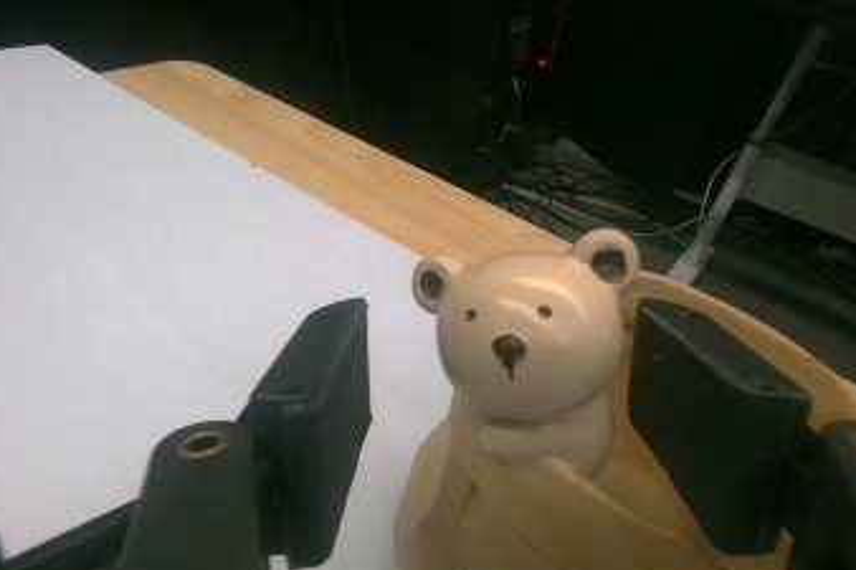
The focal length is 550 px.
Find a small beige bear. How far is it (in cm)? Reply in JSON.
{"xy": [525, 307], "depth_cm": 6.6}
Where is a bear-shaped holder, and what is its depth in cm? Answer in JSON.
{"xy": [545, 523], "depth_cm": 7.6}
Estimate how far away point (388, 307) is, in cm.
22.3
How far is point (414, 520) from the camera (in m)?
0.104
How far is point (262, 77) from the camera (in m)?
1.141
